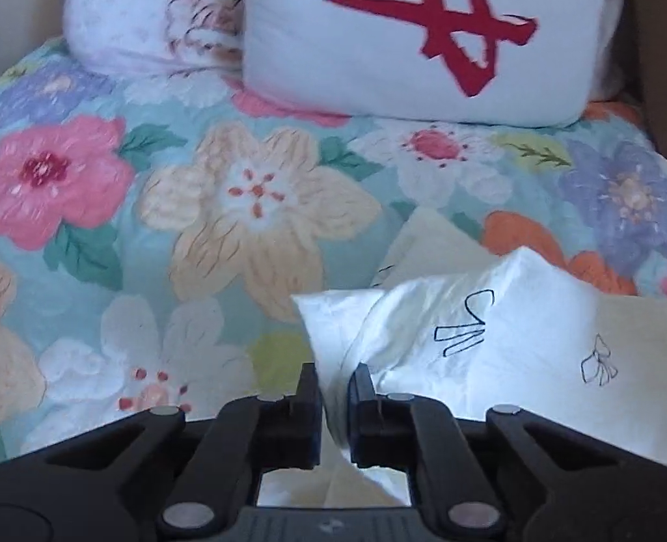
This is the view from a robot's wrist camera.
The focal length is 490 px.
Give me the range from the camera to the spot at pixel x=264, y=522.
6.0 cm
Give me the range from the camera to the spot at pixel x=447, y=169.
37.8 cm
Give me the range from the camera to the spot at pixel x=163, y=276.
29.3 cm
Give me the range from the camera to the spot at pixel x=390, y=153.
38.8 cm
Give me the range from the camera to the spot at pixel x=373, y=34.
37.2 cm
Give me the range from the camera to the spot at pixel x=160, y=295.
28.5 cm
